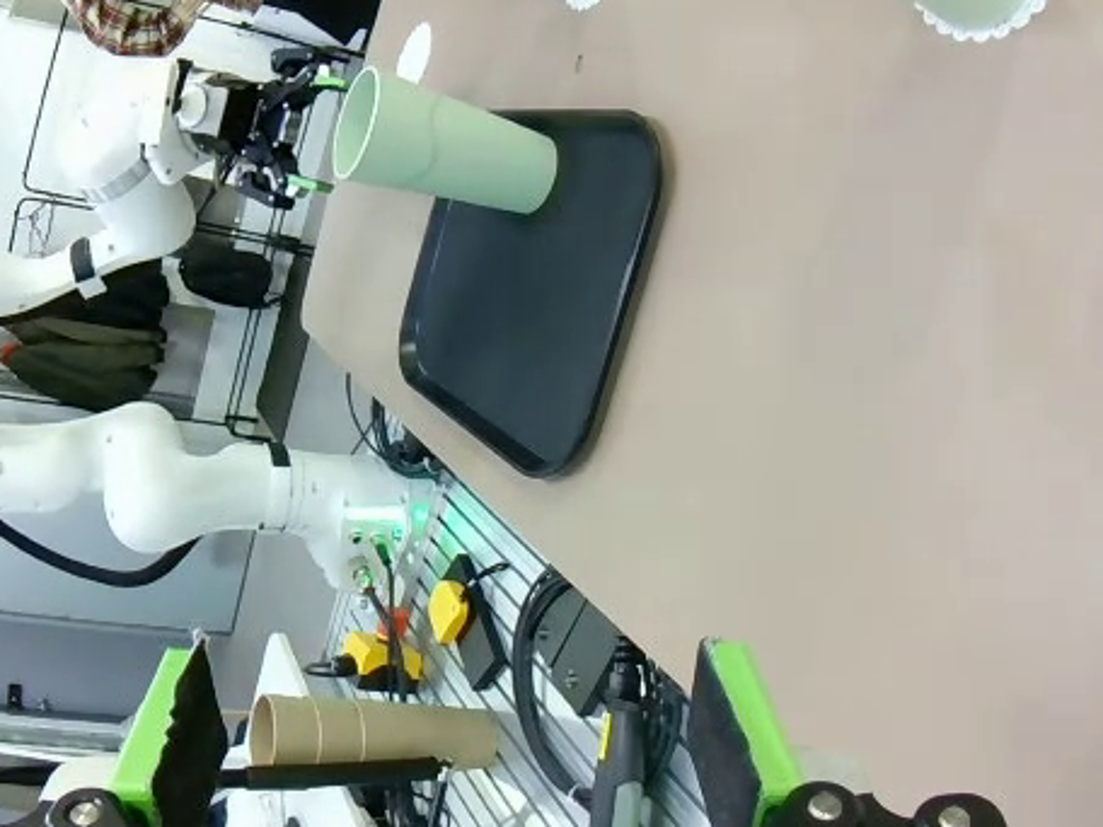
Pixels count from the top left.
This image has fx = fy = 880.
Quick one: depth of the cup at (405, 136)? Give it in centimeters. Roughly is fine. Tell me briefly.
The cup at (405, 136) has a depth from the camera of 59 centimeters.
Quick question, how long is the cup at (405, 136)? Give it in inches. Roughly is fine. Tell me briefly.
The maximum extent of the cup at (405, 136) is roughly 7 inches.
